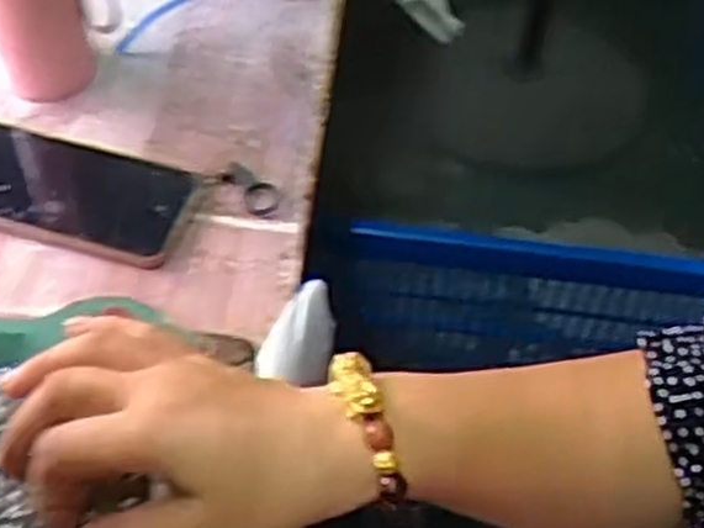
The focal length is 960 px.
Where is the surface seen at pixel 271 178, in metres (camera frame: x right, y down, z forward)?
(-0.052, -0.055, 0.615)

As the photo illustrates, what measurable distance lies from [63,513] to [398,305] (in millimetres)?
738

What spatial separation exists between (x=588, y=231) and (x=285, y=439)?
1.351 meters

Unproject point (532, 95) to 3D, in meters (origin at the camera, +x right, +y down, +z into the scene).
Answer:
(0.323, -0.302, 1.719)

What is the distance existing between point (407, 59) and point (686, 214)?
60.9cm

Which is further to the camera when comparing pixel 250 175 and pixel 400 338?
pixel 400 338

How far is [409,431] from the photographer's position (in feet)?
1.223

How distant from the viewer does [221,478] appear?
0.362 meters

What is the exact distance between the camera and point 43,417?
1.280 feet

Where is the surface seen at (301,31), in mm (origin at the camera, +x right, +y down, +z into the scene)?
(-38, -174, 714)

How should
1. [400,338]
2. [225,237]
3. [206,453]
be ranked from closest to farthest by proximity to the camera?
[206,453] < [225,237] < [400,338]

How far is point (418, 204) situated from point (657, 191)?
458mm

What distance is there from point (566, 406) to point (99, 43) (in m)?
0.450

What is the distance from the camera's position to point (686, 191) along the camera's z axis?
70.27 inches

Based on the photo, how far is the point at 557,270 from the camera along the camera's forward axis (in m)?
1.041

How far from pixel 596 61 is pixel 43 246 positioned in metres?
1.398

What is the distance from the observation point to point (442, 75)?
5.424ft

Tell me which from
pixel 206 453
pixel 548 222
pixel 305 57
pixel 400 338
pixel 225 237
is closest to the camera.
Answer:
pixel 206 453

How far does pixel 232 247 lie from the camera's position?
0.580 metres

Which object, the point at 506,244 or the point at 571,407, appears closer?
the point at 571,407

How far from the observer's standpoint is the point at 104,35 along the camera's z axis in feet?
2.242

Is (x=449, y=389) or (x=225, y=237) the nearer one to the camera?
(x=449, y=389)

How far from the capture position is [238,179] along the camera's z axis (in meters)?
0.616
